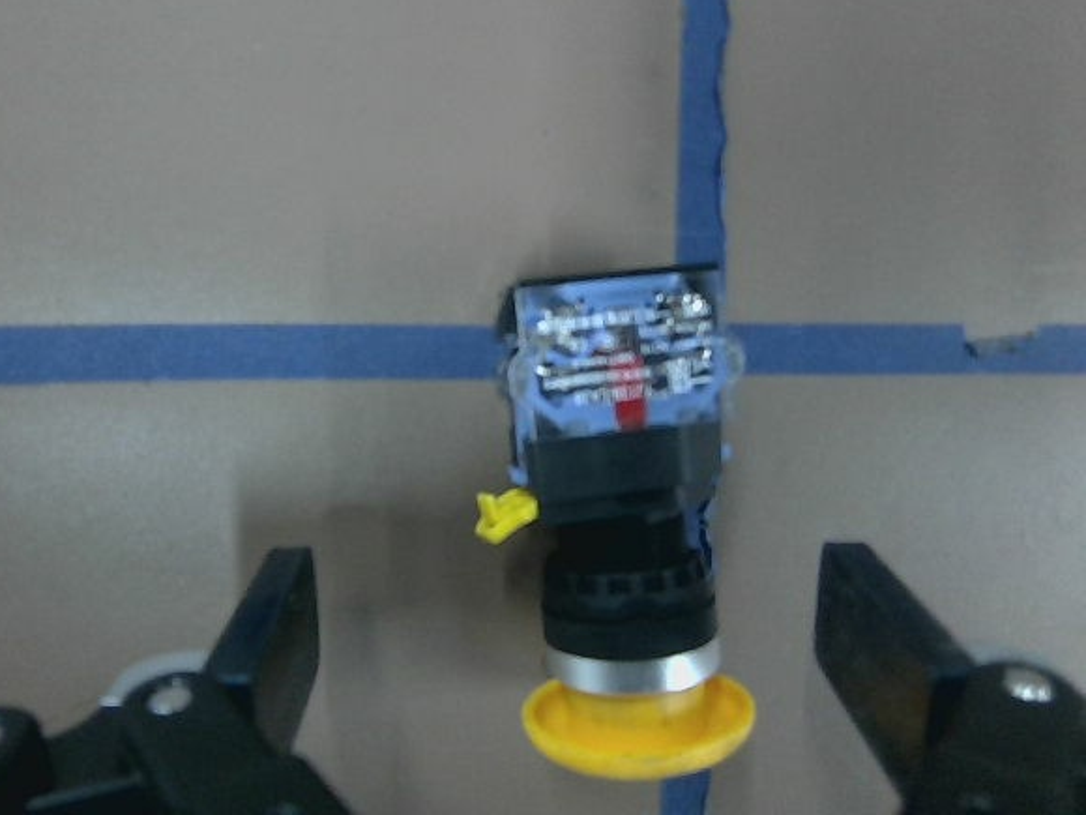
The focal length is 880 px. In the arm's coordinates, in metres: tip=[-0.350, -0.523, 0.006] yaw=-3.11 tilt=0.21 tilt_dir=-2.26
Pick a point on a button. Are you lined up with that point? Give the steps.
Button: pixel (628, 516)
Spot straight below the gripper: (564, 575)
Gap right in the image ≈ 0.007 m
Gap up in the image ≈ 0.016 m
Image right, in the arm's axes = (cos(yaw), sin(yaw)) = (cos(-3.11), sin(-3.11)) = (-1.000, -0.032)
Image up, in the arm's axes = (-sin(yaw), cos(yaw)) = (0.032, -1.000)
Move = gap right · image right + gap up · image up = 0.007 · (-1.000, -0.032) + 0.016 · (0.032, -1.000) = (-0.006, -0.016) m
New position = tip + move = (-0.350, -0.523) + (-0.006, -0.016) = (-0.356, -0.539) m
Distance to move = √((-0.006)² + (-0.016)²) = 0.017 m
Lined up (within 0.02 m)? 0.017 < 0.02, so yes
